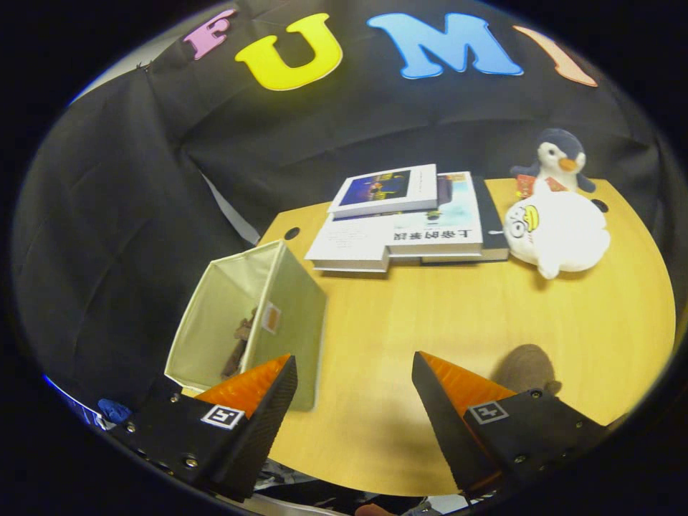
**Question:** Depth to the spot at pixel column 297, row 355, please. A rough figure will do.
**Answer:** Roughly 0.31 metres from the viewpoint.

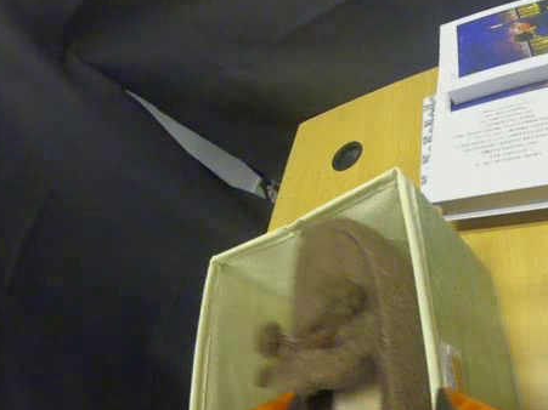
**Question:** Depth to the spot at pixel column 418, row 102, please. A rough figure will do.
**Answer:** Roughly 0.57 metres from the viewpoint.

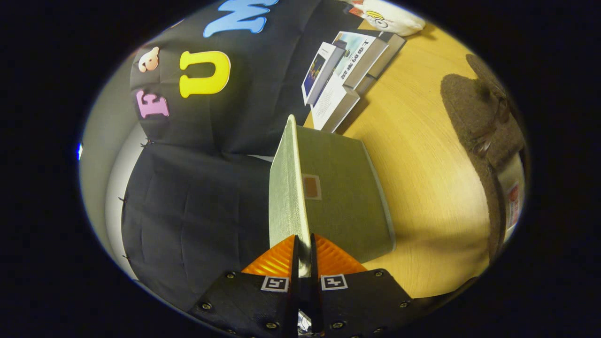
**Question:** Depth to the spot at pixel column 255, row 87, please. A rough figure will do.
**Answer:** Roughly 0.62 metres from the viewpoint.

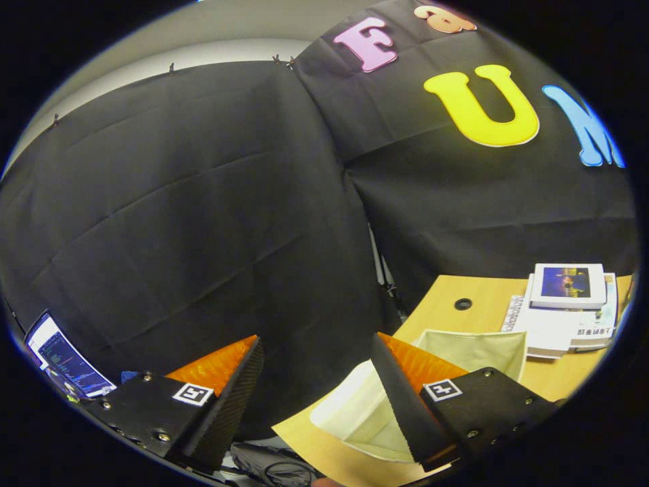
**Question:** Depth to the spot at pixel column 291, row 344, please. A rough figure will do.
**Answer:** Roughly 0.77 metres from the viewpoint.

